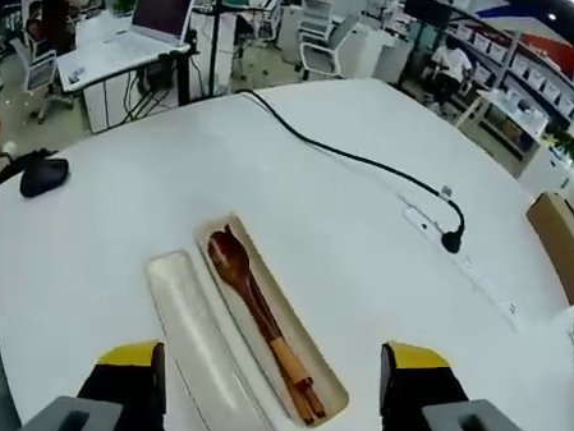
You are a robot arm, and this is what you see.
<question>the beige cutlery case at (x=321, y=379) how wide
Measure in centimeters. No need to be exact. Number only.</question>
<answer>5</answer>
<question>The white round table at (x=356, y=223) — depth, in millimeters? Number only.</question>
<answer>353</answer>
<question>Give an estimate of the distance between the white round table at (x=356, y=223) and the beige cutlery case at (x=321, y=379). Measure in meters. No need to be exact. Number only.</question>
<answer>0.21</answer>
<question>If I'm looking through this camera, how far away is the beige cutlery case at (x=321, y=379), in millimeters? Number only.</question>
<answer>205</answer>
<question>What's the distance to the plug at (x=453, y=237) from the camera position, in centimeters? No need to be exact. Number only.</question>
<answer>34</answer>
